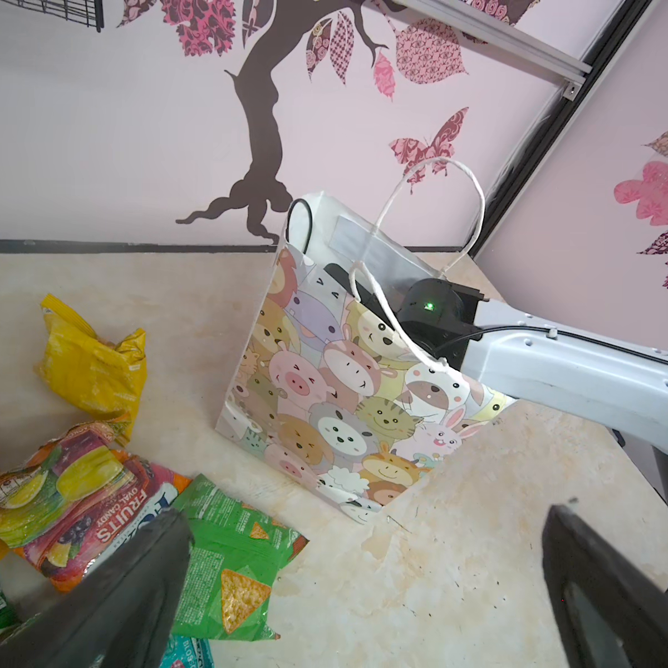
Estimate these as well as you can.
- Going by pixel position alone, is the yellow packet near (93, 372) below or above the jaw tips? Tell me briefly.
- The yellow packet near (93, 372) appears above the jaw tips in the picture.
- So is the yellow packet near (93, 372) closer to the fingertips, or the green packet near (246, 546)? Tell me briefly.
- The green packet sits closer.
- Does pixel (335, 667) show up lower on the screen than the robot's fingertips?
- Yes.
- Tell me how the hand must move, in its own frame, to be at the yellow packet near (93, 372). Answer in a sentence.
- Move the gripper 0.271 m left, 0.131 m down and 0.261 m forward.
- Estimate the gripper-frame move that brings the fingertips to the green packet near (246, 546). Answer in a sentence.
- Move the gripper 0.103 m left, 0.242 m down and 0.158 m forward.
